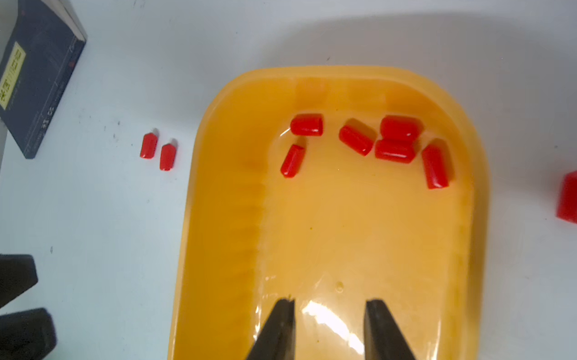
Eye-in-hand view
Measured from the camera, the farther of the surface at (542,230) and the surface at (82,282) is the surface at (82,282).
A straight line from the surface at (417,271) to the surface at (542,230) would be 6.9 centimetres long.
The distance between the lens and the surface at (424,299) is 18.3 centimetres.
